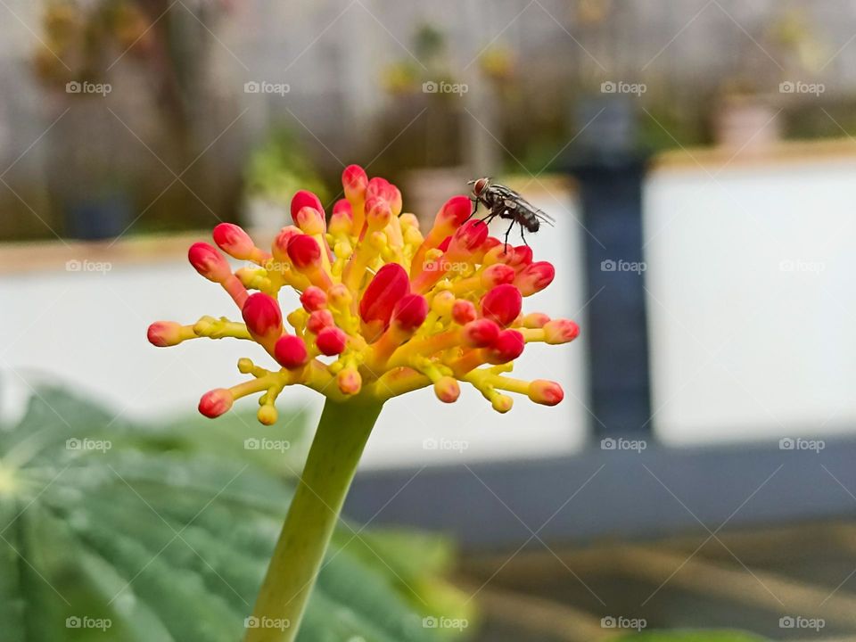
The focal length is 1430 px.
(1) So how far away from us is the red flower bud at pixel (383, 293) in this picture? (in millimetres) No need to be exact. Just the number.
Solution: 145
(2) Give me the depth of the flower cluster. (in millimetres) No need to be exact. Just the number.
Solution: 145
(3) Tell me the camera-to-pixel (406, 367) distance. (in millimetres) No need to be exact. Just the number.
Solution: 149
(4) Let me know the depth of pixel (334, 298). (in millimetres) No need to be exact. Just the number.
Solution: 148
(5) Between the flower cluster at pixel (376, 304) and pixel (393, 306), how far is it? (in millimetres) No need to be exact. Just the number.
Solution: 2
